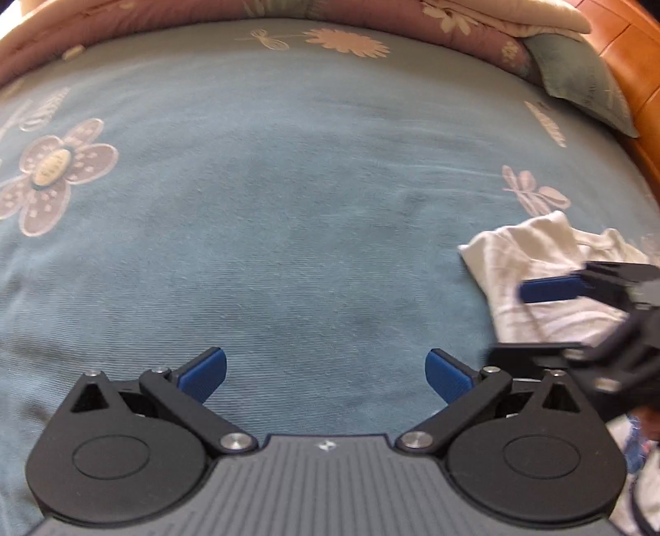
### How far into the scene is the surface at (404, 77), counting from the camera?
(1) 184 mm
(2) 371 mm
(2) 371 mm

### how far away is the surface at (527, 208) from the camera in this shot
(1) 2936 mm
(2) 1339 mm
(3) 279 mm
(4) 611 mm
(3) 279 mm

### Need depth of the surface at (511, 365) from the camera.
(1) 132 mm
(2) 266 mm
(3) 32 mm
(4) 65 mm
(1) 132 mm

